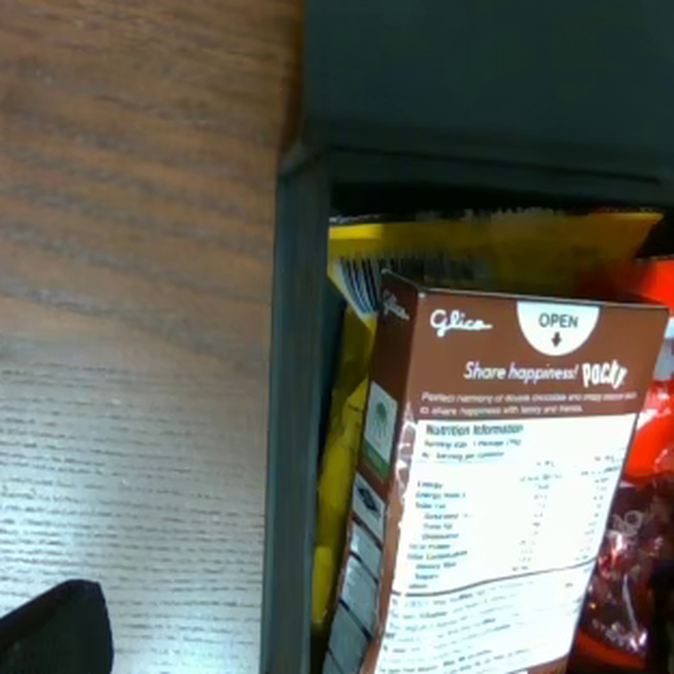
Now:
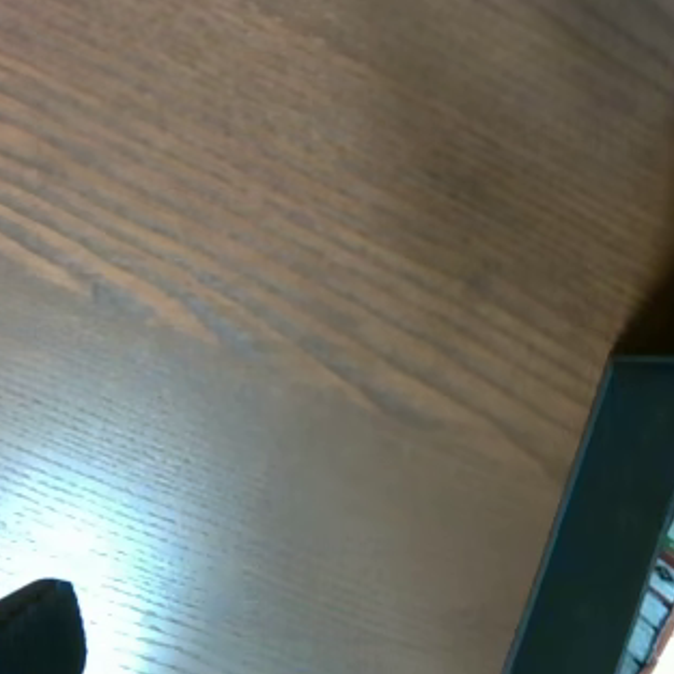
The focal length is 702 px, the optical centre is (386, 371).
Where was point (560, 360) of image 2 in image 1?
[202, 196]
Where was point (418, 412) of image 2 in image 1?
[1, 336]
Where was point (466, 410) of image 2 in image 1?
[76, 312]
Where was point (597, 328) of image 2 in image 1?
[245, 129]
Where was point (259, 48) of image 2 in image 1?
out of view
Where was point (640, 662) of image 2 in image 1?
[367, 632]
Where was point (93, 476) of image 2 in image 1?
out of view
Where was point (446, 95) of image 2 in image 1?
out of view
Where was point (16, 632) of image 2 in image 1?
on the gripper
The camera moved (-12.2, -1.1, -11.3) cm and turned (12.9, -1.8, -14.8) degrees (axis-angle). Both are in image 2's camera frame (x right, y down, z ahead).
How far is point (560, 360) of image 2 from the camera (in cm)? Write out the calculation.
Same point in image 1: (202, 196)
Lens distortion: small
Without the rotation = (202, 196) rotated by (-12.9, 1.8, 14.8) degrees = (260, 320)
Disparity in x = 260 − 560 = -300 px
Pixels from centre = 260 − 386 = -126 px
Depth = (focal length × move right − pixels from centre × move ahead) / disparity = (702 × (-12.2) − (-126) × (-11.3)) / (-300) = (-8564.4 − 1423.8) / (-300) = -9988.2 / (-300) = 33.3 cm
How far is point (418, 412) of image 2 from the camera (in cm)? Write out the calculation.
Same point in image 1: (1, 336)
Lens distortion: small
Without the rotation = (1, 336) rotated by (-12.9, 1.8, 14.8) degrees = (31, 399)
Disparity in x = 31 − 418 = -387 px
Pixels from centre = 31 − 386 = -355 px
Depth = (focal length × move right − pixels from centre × move ahead) / disparity = (702 × (-12.2) − (-355) × (-11.3)) / (-387) = (-8564.4 − 4011.5) / (-387) = -12575.9 / (-387) = 32.5 cm
